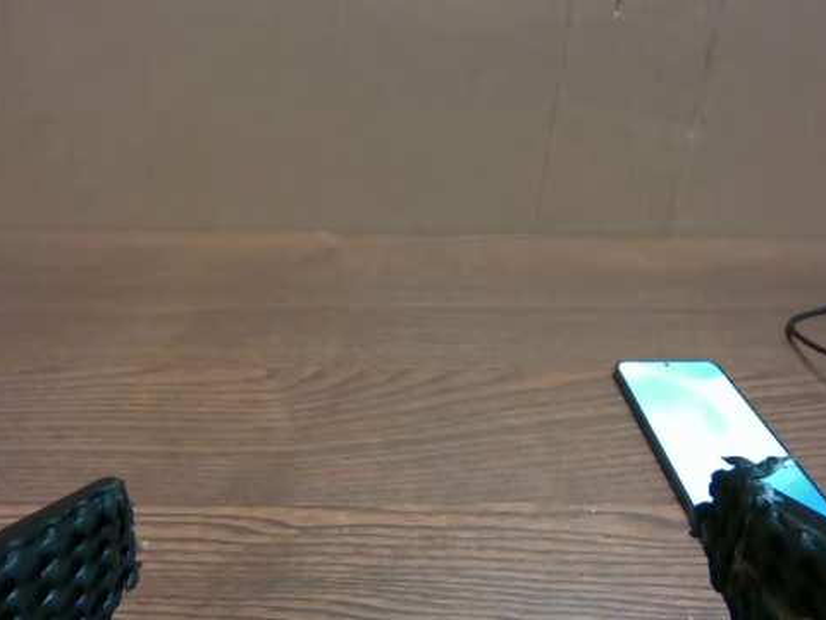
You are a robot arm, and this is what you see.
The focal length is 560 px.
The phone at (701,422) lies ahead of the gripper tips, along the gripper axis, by 21.1 centimetres.
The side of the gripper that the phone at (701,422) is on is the right.
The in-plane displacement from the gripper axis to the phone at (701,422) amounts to 18.4 centimetres right and 14.3 centimetres down.
